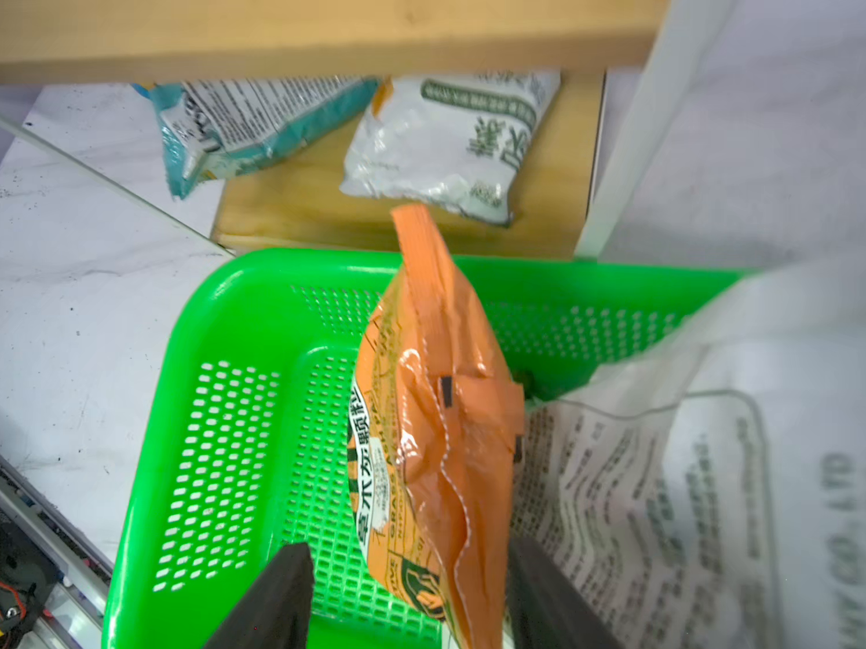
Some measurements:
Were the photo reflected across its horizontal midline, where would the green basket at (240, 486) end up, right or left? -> Left
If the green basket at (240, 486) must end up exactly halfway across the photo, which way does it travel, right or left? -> Right
